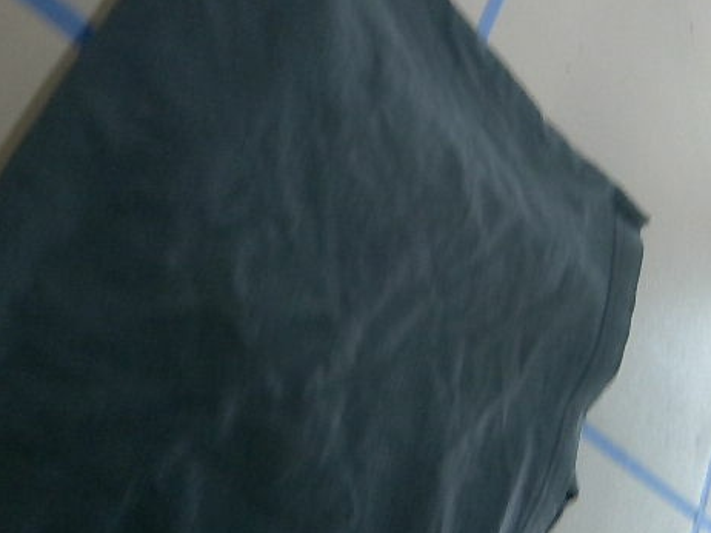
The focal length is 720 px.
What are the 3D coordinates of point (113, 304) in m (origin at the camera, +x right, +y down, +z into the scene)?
(-0.091, 0.014, 0.273)

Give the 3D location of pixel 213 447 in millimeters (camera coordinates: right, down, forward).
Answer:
(-58, 74, 297)

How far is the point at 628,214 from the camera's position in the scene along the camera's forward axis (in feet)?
1.592

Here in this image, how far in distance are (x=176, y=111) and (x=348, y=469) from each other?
0.178 meters

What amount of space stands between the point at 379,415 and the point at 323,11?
191mm

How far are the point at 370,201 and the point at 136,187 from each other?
0.376 ft

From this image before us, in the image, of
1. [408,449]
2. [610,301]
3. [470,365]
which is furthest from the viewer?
[610,301]

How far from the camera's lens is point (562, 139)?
0.444m

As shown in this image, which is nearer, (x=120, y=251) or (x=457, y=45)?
(x=120, y=251)

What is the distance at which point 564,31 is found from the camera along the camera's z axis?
449mm

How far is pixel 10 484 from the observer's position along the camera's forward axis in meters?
0.250

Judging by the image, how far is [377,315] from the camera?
1.150 ft

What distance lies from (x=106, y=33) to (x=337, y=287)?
14.3 cm

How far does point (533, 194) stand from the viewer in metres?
0.425

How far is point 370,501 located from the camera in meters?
0.345

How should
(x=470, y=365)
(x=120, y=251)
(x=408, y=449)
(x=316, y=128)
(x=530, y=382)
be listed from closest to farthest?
(x=120, y=251) < (x=316, y=128) < (x=408, y=449) < (x=470, y=365) < (x=530, y=382)

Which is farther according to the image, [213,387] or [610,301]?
[610,301]

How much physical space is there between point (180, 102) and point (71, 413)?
0.124 m

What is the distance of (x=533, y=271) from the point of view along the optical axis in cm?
42.4

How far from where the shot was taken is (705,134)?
0.568 metres

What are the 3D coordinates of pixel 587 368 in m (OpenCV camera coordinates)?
(0.150, 0.066, 0.456)

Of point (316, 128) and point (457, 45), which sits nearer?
point (316, 128)

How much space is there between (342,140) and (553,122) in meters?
0.171
